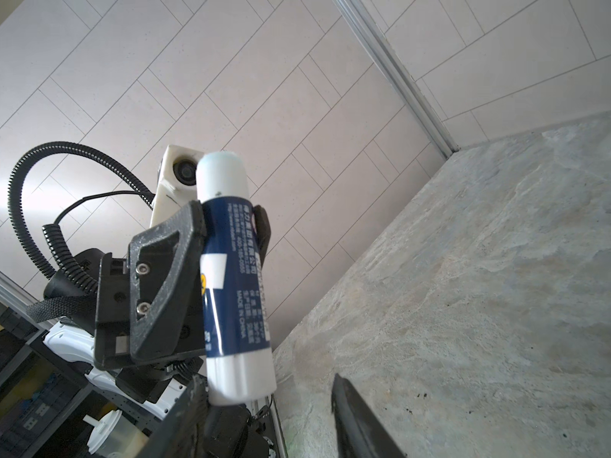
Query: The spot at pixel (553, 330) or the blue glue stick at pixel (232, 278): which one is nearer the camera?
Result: Between the spot at pixel (553, 330) and the blue glue stick at pixel (232, 278), the one that comes first in depth is the blue glue stick at pixel (232, 278).
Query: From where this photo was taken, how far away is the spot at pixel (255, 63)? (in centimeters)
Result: The spot at pixel (255, 63) sits 65.7 centimeters from the camera.
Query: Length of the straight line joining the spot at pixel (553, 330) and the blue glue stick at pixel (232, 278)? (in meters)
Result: The spot at pixel (553, 330) and the blue glue stick at pixel (232, 278) sit about 0.364 meters from each other.
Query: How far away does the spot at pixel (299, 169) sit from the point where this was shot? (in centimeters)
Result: Along the camera's viewing axis, the spot at pixel (299, 169) is 70.5 centimeters out.
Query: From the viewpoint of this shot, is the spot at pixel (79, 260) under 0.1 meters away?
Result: No
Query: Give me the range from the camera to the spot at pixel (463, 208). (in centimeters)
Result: The spot at pixel (463, 208) lies at roughly 55.1 centimeters from the camera.
